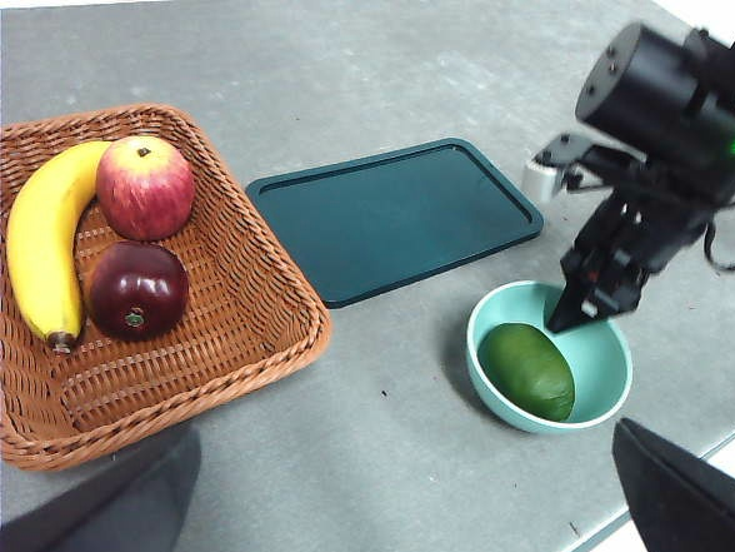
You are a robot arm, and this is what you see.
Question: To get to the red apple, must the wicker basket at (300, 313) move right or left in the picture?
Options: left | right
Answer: left

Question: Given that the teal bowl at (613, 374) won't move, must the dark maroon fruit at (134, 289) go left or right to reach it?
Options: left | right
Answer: right

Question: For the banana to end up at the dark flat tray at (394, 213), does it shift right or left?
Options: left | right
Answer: right

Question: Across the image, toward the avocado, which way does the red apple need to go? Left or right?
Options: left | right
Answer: right

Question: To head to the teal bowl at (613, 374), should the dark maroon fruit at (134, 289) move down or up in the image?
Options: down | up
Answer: down

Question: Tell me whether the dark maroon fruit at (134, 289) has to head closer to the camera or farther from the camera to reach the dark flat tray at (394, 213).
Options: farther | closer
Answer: farther

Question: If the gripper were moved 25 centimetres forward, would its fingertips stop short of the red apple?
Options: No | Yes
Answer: Yes

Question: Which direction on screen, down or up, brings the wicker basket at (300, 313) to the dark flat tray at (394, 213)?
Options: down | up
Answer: up

